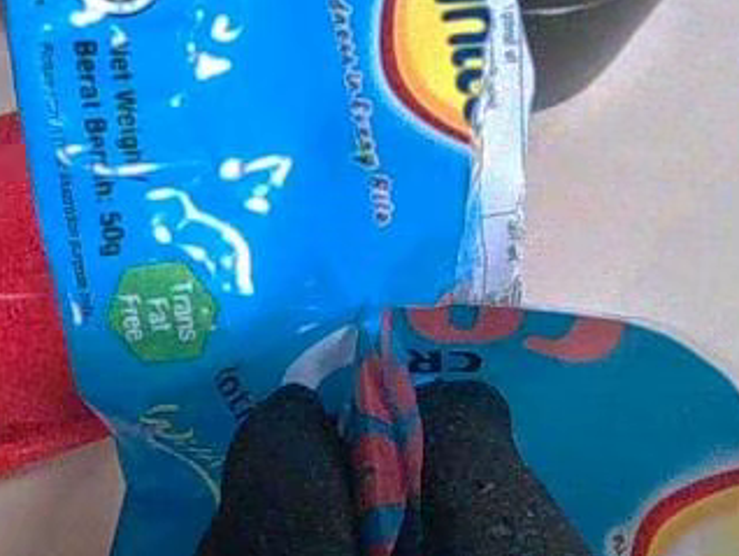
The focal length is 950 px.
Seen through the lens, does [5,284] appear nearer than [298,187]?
No

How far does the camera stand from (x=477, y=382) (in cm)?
9.3

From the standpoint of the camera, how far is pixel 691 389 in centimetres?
9.9

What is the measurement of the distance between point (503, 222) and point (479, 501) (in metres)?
0.055

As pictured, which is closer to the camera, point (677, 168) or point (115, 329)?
point (115, 329)

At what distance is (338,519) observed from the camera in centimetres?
7.0

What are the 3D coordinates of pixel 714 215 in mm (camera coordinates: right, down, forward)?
(221, -39, 639)

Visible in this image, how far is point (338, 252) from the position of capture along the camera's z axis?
4.45 inches

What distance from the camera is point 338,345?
4.22 inches

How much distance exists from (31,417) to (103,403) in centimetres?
52.8

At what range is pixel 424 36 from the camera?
0.377ft

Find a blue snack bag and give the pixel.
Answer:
(240,159)

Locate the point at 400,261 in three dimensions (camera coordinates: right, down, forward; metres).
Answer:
(0.003, -0.002, 0.114)

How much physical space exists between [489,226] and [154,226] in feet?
0.132

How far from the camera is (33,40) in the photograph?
108 millimetres

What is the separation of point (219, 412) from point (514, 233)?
4.3 cm

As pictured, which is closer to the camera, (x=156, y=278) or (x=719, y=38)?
(x=156, y=278)

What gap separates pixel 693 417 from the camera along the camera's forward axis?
0.097 metres
